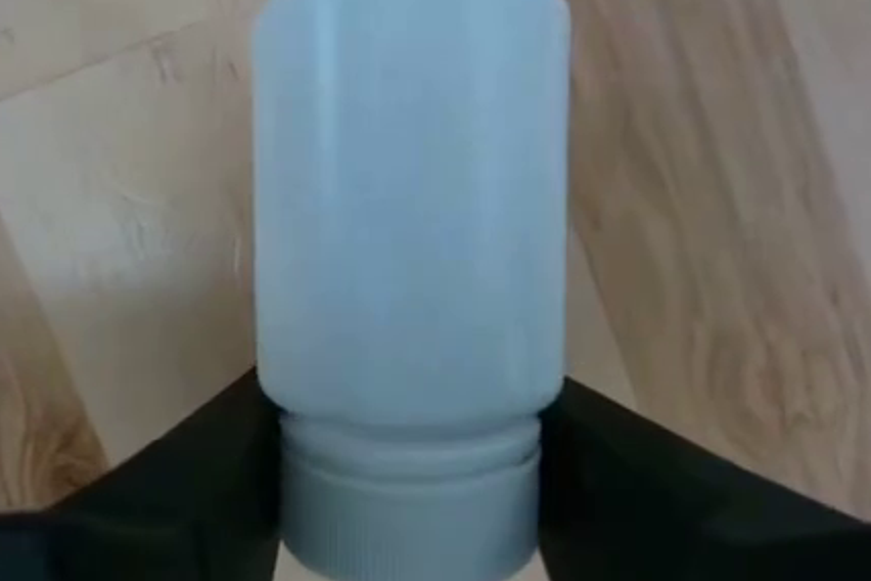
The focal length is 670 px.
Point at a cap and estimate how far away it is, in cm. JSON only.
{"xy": [407, 504], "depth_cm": 7.4}
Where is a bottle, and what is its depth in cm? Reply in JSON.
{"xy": [411, 50], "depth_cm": 6.9}
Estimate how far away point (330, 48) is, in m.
0.071
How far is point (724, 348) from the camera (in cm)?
11.4
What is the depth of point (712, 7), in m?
0.109
